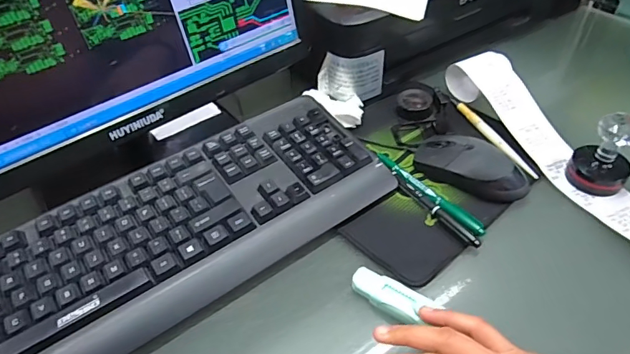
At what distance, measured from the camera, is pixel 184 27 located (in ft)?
1.406

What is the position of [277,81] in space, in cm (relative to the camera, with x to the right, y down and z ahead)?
(-6.3, -16.2, 74.9)

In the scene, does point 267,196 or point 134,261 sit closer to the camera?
point 134,261

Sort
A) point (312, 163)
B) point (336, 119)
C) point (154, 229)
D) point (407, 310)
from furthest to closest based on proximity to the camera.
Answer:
point (336, 119)
point (312, 163)
point (154, 229)
point (407, 310)

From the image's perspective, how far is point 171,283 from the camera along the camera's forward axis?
0.364m

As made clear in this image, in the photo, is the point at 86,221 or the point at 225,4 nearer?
the point at 86,221

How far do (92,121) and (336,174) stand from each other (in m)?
0.238

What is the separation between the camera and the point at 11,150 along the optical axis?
37.9 cm

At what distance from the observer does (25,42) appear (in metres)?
0.355

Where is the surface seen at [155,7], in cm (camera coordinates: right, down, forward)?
(-14.6, -15.6, 40.3)

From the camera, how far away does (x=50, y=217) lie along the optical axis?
39.7 centimetres

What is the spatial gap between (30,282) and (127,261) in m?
0.075

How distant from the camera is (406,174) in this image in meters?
0.459

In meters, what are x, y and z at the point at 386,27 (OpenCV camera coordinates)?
(0.091, -0.191, 0.562)

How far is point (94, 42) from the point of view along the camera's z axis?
1.263 feet

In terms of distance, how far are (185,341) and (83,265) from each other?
10.7 centimetres

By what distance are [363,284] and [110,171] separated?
0.325 meters

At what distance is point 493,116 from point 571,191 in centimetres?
11.7

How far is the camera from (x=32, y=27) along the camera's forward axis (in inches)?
13.90

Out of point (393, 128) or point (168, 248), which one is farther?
point (393, 128)

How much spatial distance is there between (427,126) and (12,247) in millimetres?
435

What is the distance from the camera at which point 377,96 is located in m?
0.555

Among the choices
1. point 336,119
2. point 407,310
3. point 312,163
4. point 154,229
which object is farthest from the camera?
point 336,119
